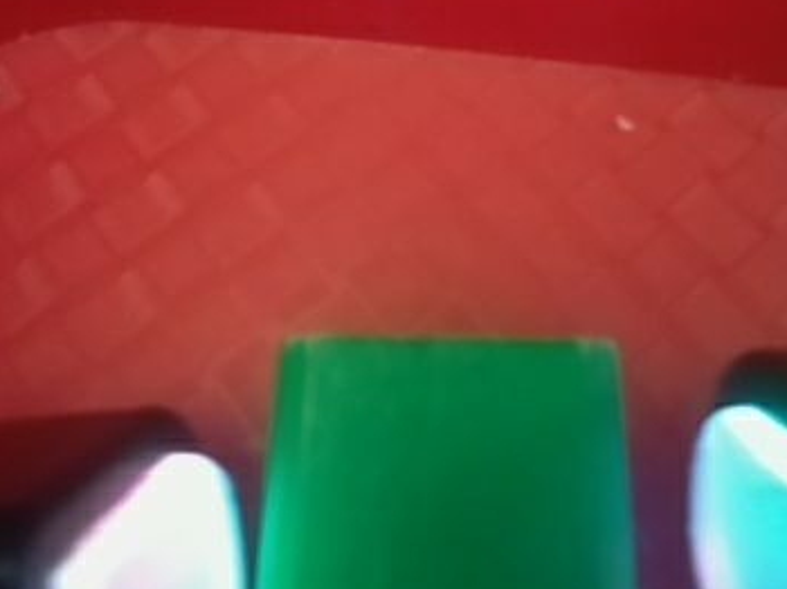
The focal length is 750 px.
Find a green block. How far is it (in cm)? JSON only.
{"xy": [446, 581], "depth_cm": 5.7}
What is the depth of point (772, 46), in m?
0.087
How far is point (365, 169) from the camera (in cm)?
8.4
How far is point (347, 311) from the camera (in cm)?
7.8
